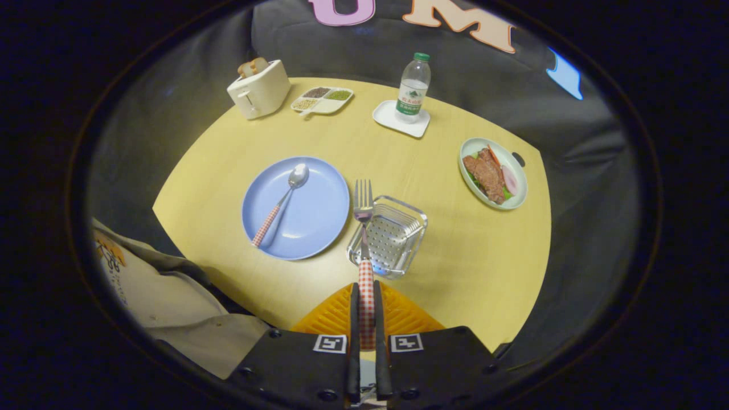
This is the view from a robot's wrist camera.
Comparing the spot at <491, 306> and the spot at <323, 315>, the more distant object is the spot at <491, 306>.
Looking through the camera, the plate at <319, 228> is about 319 mm away.
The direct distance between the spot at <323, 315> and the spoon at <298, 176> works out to 313 mm.
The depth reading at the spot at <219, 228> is 321 mm.
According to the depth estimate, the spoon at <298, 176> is 345 mm from the camera.
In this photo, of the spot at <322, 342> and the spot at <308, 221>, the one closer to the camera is the spot at <322, 342>.
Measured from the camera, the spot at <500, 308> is 260 mm away.
